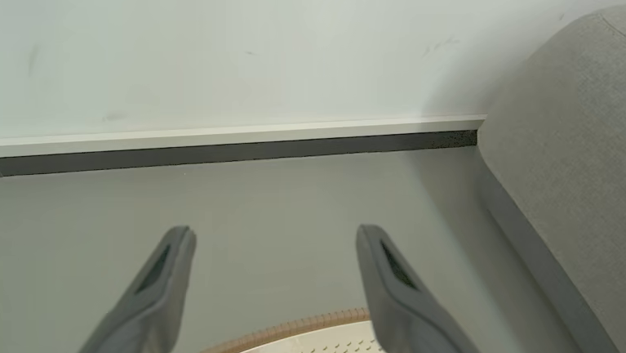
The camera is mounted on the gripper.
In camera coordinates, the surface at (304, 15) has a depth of 54.3 cm.
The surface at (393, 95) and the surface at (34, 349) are 62.8 cm apart.
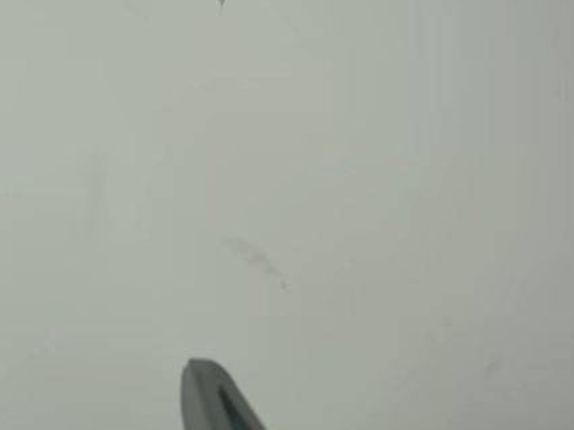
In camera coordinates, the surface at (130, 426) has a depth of 46.9 cm.
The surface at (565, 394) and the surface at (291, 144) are 26.4 cm apart.
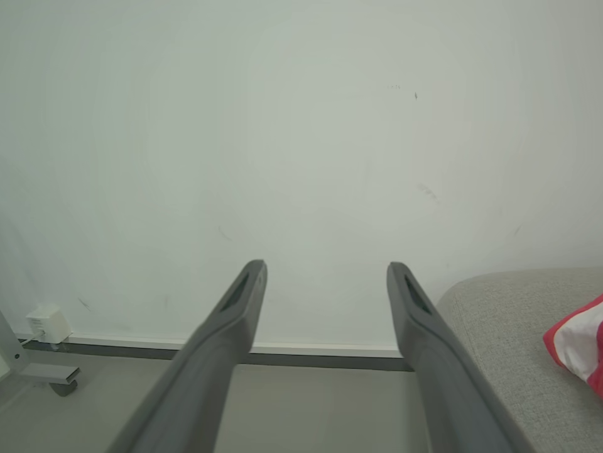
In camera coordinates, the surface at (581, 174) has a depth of 46.6 cm.
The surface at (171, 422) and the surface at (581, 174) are 65.3 cm apart.
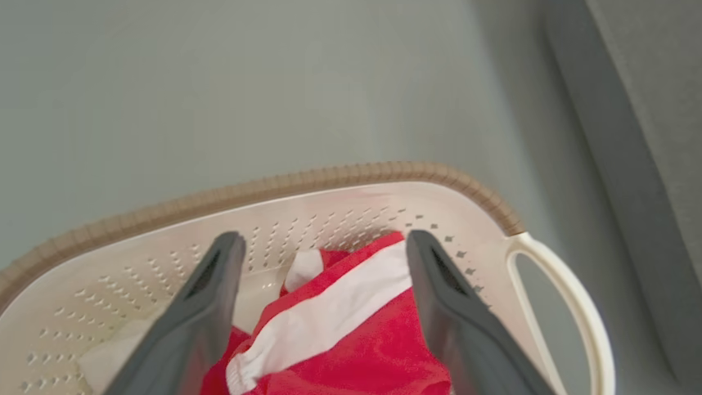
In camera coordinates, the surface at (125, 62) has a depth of 36.1 cm.
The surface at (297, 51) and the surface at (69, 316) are 32.9 cm apart.
